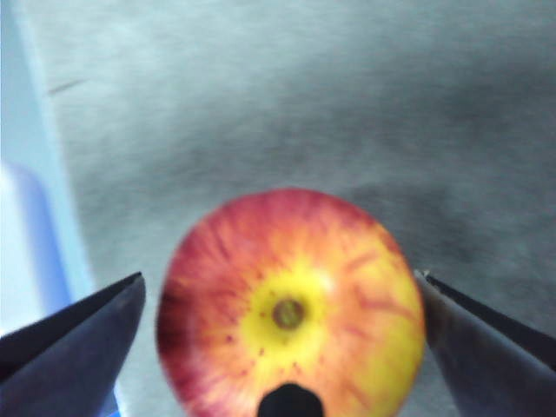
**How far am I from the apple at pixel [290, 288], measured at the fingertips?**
approx. 39 mm

